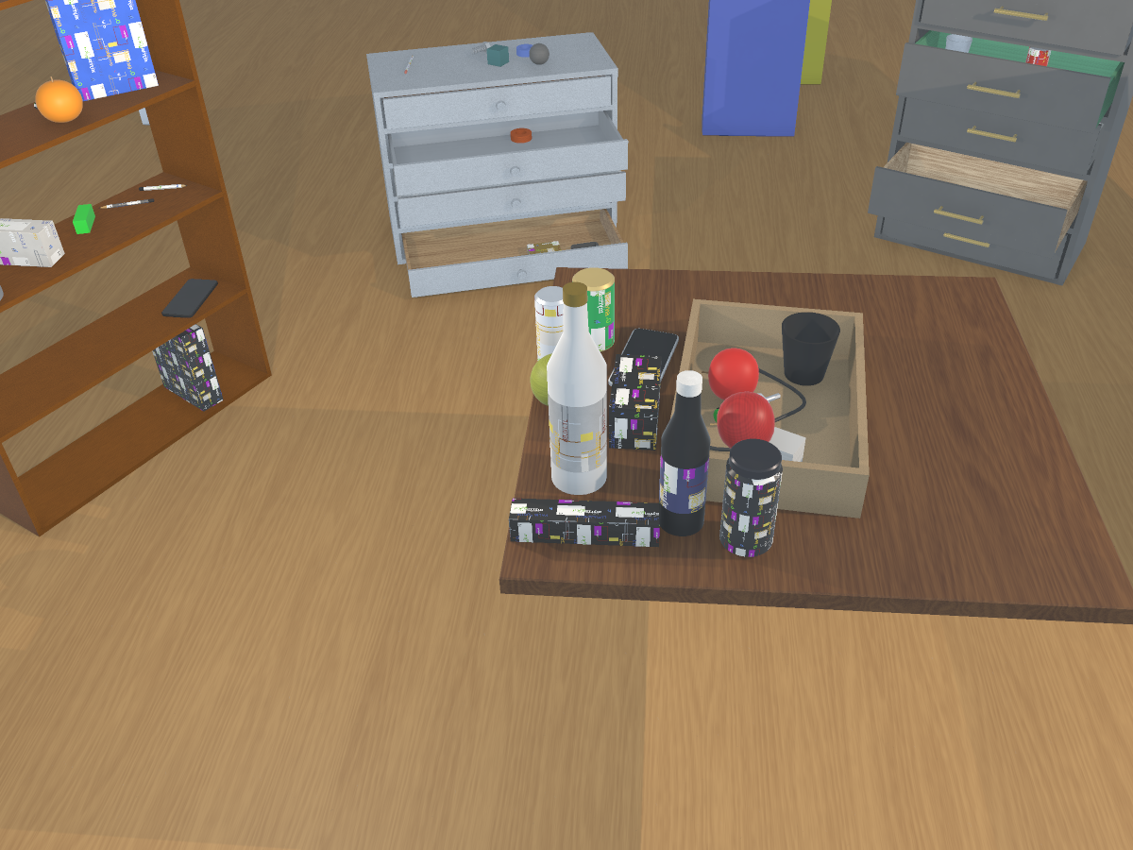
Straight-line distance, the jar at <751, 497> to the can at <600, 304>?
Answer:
0.49m
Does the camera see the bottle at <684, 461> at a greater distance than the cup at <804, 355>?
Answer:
no
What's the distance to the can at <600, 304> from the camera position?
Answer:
1.62m
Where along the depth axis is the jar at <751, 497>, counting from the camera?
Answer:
1.26m
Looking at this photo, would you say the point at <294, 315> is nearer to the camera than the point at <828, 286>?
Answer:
no
